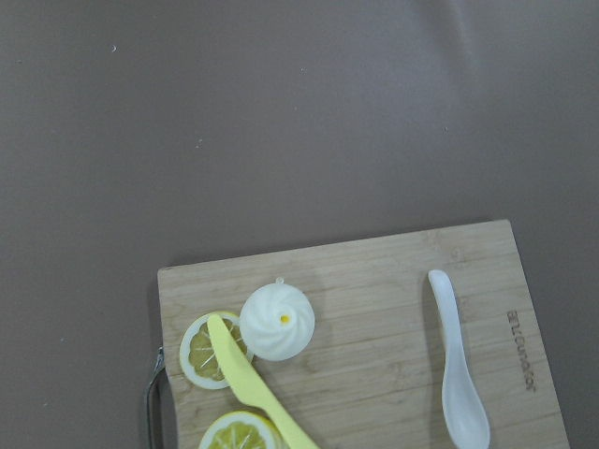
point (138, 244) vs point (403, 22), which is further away point (403, 22)
